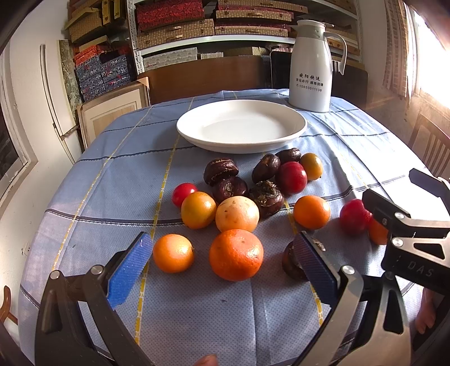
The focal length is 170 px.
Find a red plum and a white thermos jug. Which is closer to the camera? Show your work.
Red plum: at (291, 177), depth ≈ 18.9 cm
White thermos jug: at (311, 66), depth ≈ 35.4 cm
Compare the depths: 18.9 < 35.4
Answer: red plum
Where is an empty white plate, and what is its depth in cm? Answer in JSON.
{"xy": [242, 127], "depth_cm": 35.0}
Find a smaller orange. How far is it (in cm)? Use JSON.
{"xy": [173, 252], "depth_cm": 13.1}
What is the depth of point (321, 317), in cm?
9.6
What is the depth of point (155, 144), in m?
0.338
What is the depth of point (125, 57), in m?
0.878
